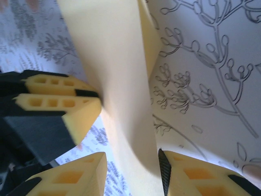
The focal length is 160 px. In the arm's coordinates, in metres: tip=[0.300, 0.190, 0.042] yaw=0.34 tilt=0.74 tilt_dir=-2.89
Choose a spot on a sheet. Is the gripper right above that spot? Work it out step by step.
Sheet: at (118, 61)
Going straight down, the gripper lands at: (163, 134)
Gap right in the image ~ -0.039 m
Gap up in the image ~ 0.050 m
Image right, in the arm's axes = (cos(yaw), sin(yaw)) = (cos(0.34), sin(0.34)) = (0.943, 0.333)
Image up, in the arm's axes = (-sin(yaw), cos(yaw)) = (-0.333, 0.943)
Move = gap right * image right + gap up * image up = -0.039 * (0.943, 0.333) + 0.050 * (-0.333, 0.943) = (-0.053, 0.034) m
Goal = tip + move = (0.300, 0.190) + (-0.053, 0.034) = (0.247, 0.224) m
Distance to move = sqrt((-0.053)**2 + 0.034**2) = 0.063 m
Lined up (within 0.02 m)? 0.063 >= 0.02, so no
